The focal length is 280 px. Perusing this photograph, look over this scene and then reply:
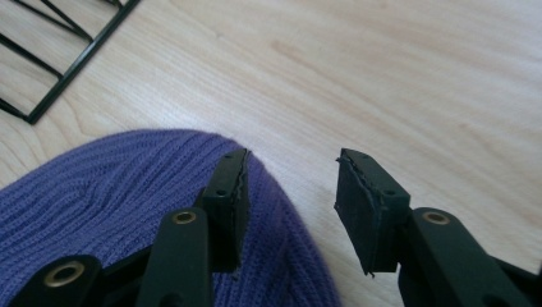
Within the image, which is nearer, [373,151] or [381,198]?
[381,198]

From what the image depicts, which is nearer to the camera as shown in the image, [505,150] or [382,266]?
[382,266]

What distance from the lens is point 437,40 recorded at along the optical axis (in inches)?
6.41

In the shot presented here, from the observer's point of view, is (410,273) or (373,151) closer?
(410,273)

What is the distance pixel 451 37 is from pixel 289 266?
16.0cm

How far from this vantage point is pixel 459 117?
14.8 centimetres

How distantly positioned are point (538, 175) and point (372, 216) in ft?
0.40

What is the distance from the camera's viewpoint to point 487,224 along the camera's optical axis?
13.2 centimetres

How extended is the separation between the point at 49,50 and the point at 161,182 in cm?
13.8

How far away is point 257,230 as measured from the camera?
0.379ft

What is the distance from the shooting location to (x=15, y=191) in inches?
5.22

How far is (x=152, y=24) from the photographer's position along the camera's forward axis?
18.4 centimetres

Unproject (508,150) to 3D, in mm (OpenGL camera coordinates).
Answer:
(122, 2, -141)

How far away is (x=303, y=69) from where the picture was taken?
0.541ft

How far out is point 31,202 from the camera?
0.13 m

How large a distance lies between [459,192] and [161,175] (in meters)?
0.15

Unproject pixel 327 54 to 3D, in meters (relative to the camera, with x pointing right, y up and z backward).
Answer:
(0.035, 0.060, -0.166)
